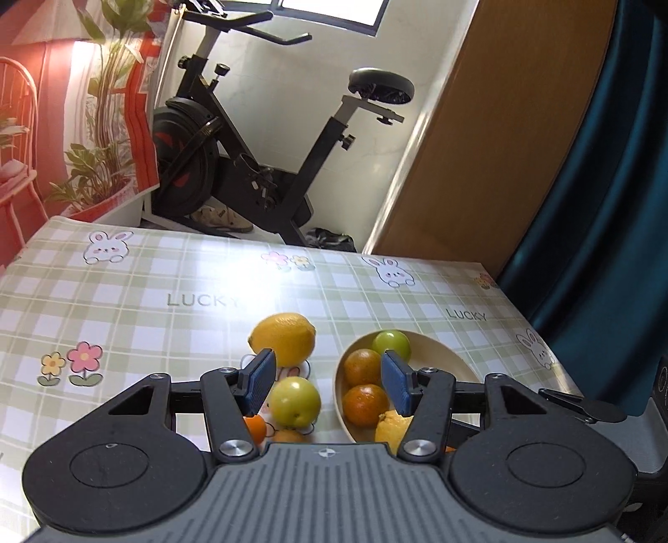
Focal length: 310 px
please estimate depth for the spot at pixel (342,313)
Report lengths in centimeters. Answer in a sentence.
Along the camera's viewing axis, the spot at pixel (342,313) is 40.3 cm out.

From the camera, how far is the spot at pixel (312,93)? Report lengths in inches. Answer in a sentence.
Along the camera's viewing axis, the spot at pixel (312,93) is 42.4 in out.

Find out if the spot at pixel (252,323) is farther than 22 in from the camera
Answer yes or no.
No.

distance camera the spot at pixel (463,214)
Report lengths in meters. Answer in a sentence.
In camera coordinates, the spot at pixel (463,214) has a depth of 0.634 m.

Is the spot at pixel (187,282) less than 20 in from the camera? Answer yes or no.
Yes.

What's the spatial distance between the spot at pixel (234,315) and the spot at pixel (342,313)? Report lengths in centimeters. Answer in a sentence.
The actual distance between the spot at pixel (234,315) and the spot at pixel (342,313) is close to 13.8 cm.

